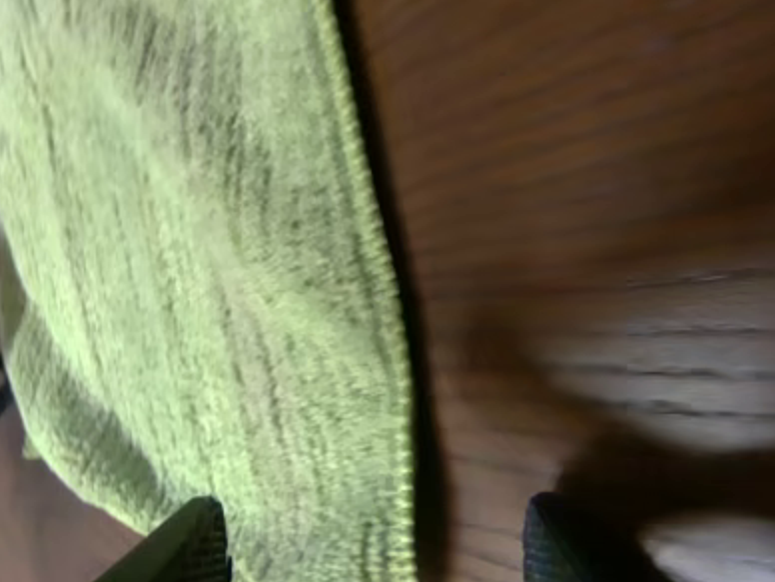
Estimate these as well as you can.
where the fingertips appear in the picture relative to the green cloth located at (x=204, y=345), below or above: Below.
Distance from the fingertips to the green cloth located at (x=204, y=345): 0.088 m.
